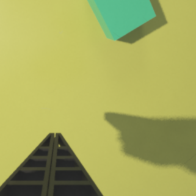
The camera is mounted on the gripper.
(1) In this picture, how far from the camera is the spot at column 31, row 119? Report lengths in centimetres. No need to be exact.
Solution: 19 centimetres
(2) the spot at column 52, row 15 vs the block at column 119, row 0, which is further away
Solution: The spot at column 52, row 15
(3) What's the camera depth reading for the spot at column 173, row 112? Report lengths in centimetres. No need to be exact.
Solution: 22 centimetres
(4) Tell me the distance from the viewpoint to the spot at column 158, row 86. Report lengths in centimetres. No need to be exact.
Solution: 20 centimetres
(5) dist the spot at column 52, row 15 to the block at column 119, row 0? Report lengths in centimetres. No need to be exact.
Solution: 6 centimetres
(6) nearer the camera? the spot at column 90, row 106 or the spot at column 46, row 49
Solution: The spot at column 46, row 49
